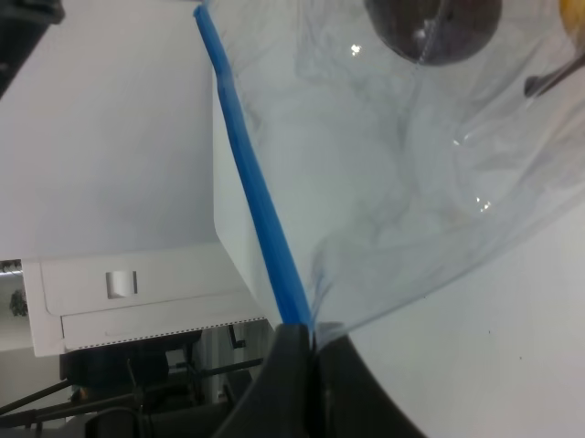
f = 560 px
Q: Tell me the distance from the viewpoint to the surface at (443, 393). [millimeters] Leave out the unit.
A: 313
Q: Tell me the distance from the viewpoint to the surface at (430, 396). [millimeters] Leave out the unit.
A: 325
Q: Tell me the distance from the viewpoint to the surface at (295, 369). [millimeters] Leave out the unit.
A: 95
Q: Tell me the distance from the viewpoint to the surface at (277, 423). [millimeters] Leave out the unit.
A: 79
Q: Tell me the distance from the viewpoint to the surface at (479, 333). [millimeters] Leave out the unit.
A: 281
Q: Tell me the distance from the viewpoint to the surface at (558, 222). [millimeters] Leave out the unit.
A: 231
